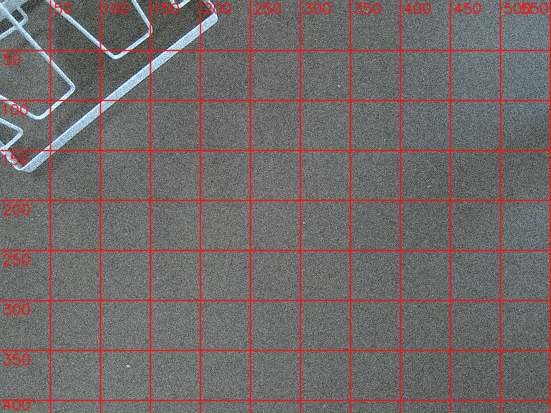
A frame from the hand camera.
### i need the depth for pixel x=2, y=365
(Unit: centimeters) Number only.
35.3

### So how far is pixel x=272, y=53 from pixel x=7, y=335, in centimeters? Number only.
35.1

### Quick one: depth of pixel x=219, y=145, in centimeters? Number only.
37.0

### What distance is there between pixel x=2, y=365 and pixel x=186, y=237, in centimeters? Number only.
19.7

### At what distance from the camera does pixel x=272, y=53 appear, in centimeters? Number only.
37.6

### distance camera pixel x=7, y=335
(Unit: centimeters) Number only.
35.4

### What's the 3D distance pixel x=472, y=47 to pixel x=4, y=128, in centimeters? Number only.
44.4

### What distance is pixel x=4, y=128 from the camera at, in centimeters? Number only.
36.3

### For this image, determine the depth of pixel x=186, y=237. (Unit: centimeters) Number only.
36.5

